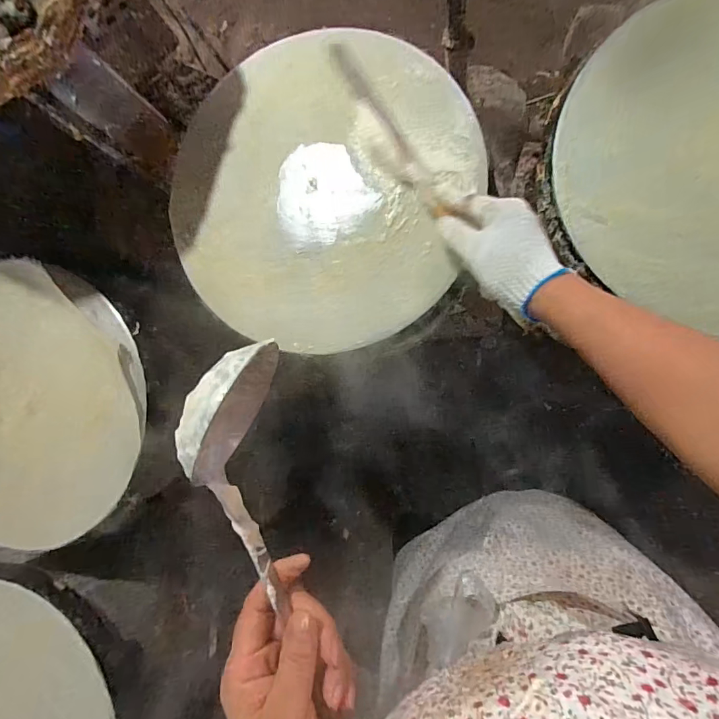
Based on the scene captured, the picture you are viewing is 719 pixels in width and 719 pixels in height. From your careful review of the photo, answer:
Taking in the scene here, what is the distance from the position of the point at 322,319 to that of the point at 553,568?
0.39m

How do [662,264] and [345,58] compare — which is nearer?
[662,264]

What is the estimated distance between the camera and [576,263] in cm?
47.0

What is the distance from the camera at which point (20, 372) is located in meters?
0.59

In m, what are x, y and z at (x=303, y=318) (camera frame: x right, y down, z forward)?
(-0.067, -0.048, 0.518)

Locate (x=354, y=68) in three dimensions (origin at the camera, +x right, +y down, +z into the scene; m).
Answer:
(-0.006, -0.343, 0.511)

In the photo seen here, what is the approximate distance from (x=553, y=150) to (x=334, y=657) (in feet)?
1.71

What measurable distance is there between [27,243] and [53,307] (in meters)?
0.29

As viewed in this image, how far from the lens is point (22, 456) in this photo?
1.969 ft

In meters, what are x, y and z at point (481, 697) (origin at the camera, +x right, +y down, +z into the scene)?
(0.064, 0.176, 0.226)

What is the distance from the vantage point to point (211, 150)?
539 millimetres

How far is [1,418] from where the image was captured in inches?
23.68

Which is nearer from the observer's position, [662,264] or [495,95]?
[662,264]

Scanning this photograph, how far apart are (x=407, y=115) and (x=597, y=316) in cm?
31.8

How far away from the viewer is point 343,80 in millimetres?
515

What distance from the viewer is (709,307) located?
43.4 centimetres

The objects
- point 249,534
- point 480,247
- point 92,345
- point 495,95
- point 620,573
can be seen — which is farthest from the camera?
point 495,95

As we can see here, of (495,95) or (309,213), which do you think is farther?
(495,95)

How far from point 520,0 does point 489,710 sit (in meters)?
1.73

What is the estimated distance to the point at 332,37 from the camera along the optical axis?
0.52 m

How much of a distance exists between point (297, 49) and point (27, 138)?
47.3 cm

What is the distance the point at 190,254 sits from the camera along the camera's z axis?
546mm

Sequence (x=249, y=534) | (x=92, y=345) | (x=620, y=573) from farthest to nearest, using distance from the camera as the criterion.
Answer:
(x=92, y=345)
(x=620, y=573)
(x=249, y=534)
